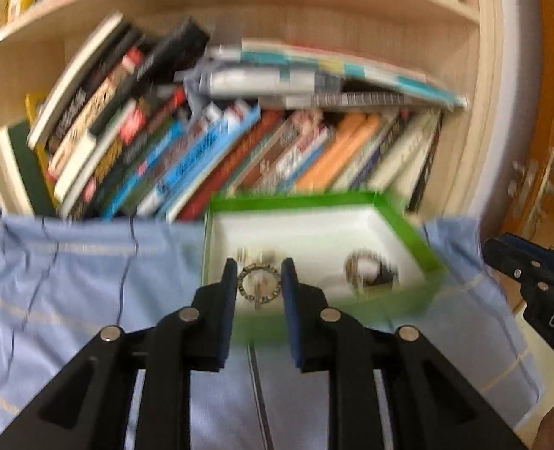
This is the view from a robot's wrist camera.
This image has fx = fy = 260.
> depth of the spot at [296, 218]
41.5 cm.
> Point to a blue cloth, then give the depth in cm.
[47, 282], 28.2 cm
> Which sits closer to the camera, the spot at [57, 232] or the spot at [258, 350], in this frame?
The spot at [258, 350].
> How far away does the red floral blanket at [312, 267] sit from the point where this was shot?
Not in the image.
